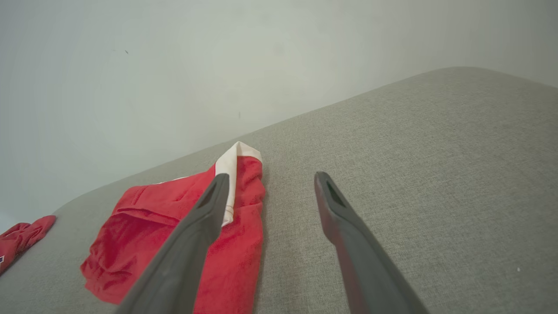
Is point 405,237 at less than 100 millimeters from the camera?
Nope.
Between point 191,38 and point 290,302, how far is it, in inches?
22.4 inches.
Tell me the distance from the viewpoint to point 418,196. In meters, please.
0.182 meters.
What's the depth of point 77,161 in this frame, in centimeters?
67.0 centimeters.
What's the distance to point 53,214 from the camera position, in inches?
19.9 inches.
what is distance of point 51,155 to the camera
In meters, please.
0.658 meters.
